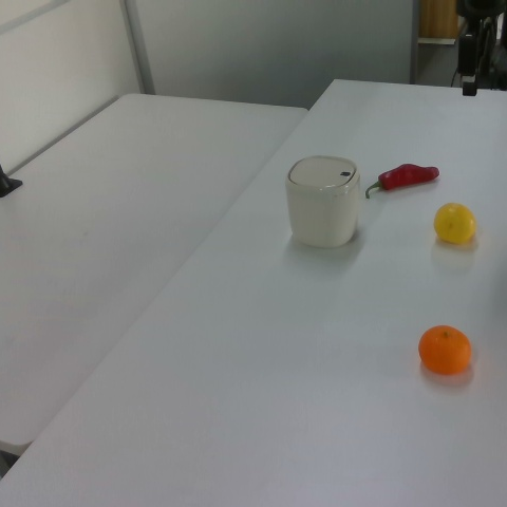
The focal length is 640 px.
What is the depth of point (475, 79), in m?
1.01
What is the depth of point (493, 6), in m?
0.95
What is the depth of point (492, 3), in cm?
94.5
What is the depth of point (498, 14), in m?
0.96
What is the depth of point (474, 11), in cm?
95.3
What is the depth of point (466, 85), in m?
1.01
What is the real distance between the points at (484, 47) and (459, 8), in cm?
6.8
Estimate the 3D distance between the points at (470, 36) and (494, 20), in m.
0.12
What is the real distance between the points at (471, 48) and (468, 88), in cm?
7.5
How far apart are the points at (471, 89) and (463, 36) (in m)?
0.09
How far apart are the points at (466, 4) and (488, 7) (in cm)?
3.3
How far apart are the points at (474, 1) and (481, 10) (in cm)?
1.6
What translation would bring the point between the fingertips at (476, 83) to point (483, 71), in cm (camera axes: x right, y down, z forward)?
1.7, -2.7, 2.3
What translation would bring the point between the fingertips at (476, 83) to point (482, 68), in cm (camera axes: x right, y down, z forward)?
1.5, -3.2, 2.1
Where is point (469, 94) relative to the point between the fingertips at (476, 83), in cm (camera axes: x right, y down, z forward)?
-2.1, 2.5, -3.2
